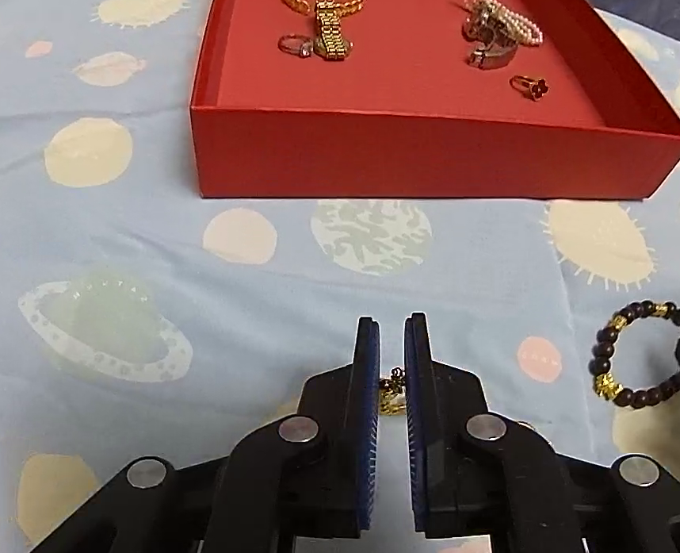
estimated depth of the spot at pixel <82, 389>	15.2 centimeters.
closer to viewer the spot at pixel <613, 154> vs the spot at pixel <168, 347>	The spot at pixel <168, 347>.
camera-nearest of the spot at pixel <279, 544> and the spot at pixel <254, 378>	The spot at pixel <279, 544>.
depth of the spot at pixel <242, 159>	18.4 centimeters.
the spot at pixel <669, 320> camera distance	19.9 centimeters.
